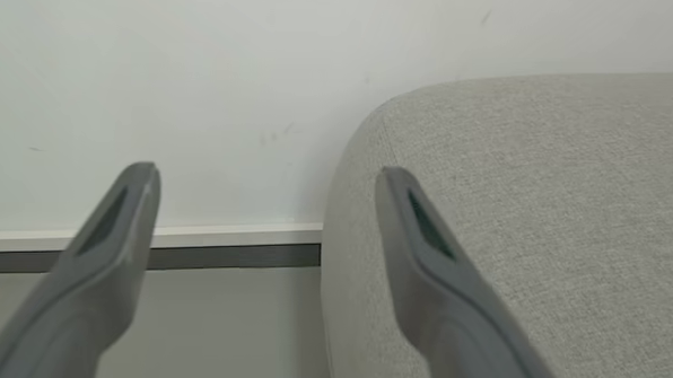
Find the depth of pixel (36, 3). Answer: about 0.523 m
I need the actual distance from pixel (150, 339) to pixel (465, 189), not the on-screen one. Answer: about 0.463 m
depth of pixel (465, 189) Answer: about 0.362 m
